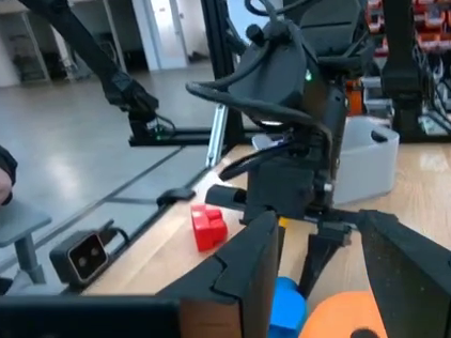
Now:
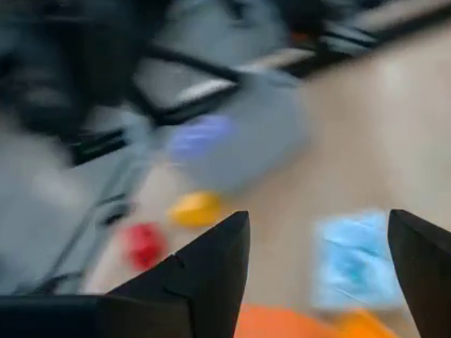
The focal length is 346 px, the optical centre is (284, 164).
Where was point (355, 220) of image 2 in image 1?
hidden
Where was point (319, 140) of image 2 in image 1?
[393, 194]
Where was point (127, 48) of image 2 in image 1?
moved
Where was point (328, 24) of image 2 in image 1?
[419, 104]
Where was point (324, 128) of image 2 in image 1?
[399, 186]
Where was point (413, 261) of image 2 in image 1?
on the gripper
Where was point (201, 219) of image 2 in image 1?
hidden
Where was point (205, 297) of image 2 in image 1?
on the gripper
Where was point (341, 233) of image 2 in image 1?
hidden
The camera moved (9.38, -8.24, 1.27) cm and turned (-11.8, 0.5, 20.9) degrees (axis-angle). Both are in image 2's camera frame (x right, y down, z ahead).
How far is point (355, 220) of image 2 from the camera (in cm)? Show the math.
Same point in image 1: hidden, so can't triangulate
Estimated depth ≈ 32.3 cm
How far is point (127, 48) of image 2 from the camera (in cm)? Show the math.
Same point in image 1: it moved, so can't triangulate
Estimated depth ≈ 19.3 cm
